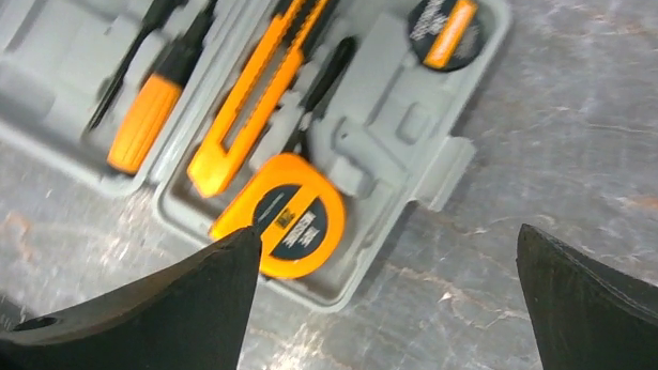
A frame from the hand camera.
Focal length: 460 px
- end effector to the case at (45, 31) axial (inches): 6
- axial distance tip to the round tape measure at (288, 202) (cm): 6
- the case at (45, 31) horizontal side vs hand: left
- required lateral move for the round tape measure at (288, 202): left
